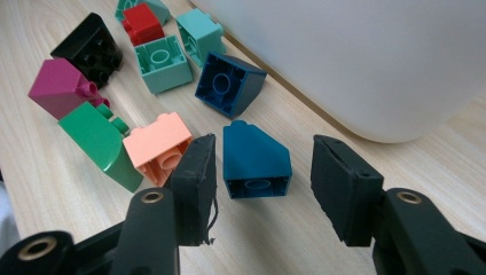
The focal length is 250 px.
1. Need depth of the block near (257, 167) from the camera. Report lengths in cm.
about 9.6 cm
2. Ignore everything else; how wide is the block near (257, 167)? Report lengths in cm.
about 2.5 cm
